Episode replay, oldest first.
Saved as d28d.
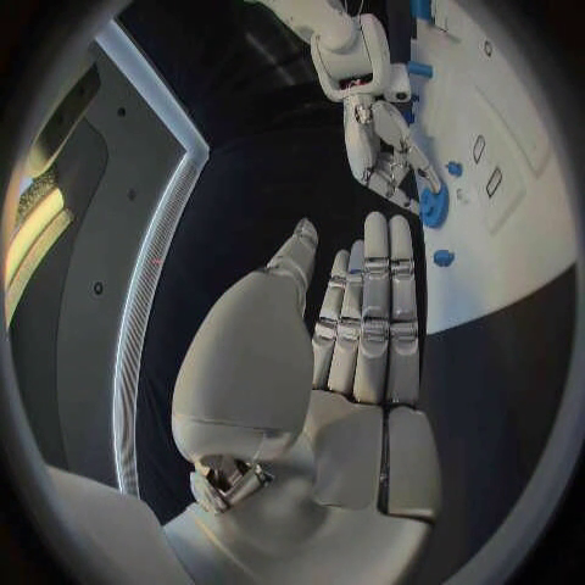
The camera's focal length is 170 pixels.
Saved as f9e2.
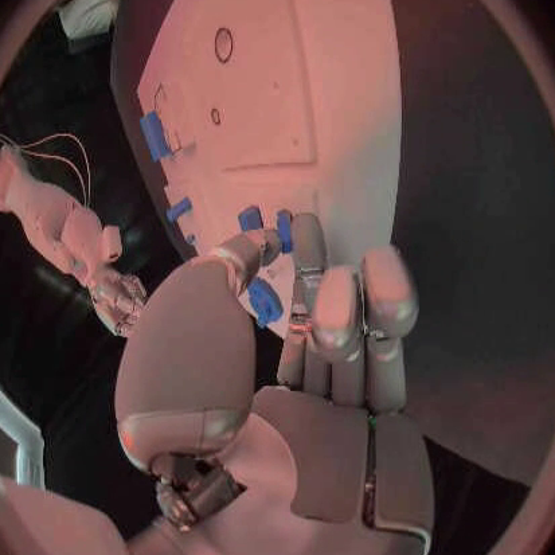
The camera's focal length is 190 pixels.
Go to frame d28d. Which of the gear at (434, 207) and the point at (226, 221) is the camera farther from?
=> the point at (226, 221)
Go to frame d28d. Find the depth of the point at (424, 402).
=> approx. 0.194 m
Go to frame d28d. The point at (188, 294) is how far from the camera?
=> approx. 1.011 m
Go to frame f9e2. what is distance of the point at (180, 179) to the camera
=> approx. 0.249 m
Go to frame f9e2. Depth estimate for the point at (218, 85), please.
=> approx. 0.119 m
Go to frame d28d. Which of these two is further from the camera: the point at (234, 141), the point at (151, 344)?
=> the point at (234, 141)
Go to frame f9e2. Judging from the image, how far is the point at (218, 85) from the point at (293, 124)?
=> approx. 0.077 m
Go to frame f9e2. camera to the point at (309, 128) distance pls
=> approx. 0.105 m
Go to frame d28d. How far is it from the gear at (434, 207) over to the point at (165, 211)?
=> approx. 1.860 m
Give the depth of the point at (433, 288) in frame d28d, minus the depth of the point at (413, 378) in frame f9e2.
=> 0.048 m
